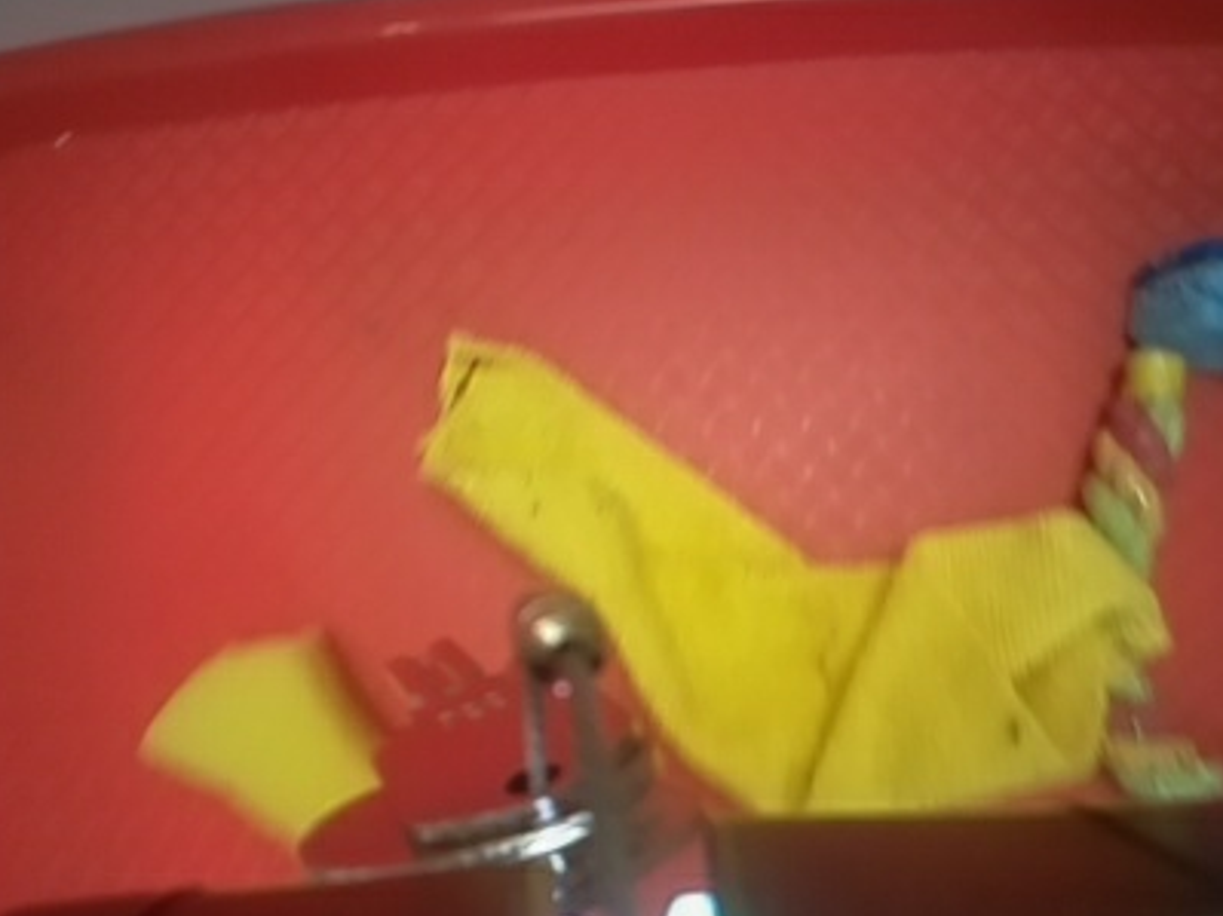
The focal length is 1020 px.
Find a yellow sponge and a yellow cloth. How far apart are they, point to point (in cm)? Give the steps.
Yellow sponge: at (262, 730), depth ~ 21.9 cm
Yellow cloth: at (755, 626), depth ~ 22.3 cm
Gap across the image ~ 11.0 cm
Depth gap = 22.3 - 21.9 = 0.4 cm
Straight-line distance = sqrt(gap across the image**2 + depth gap**2) = sqrt(11.0**2 + 0.4**2) = 11.0 cm
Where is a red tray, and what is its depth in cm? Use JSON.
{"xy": [114, 301], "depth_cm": 25.4}
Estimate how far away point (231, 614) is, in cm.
25.2
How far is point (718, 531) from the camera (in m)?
0.220
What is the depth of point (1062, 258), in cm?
23.4
